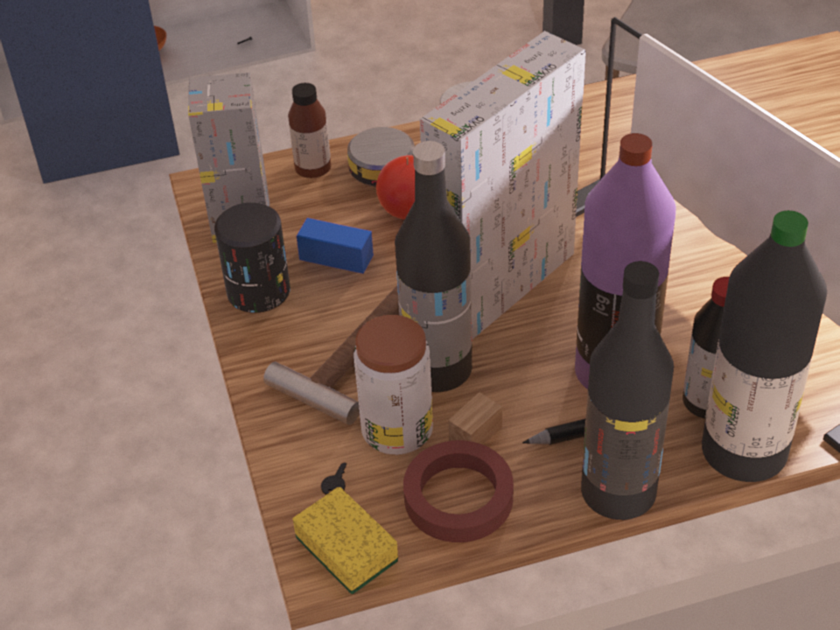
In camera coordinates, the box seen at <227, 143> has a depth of 5.2 feet.
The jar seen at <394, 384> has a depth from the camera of 4.5 feet.
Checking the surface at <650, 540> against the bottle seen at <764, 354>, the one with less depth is the bottle seen at <764, 354>.
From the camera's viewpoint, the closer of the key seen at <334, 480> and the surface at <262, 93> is the key seen at <334, 480>.
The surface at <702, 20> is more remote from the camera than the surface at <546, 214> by 4.1 feet.
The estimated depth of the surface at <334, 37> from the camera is 11.9 feet.
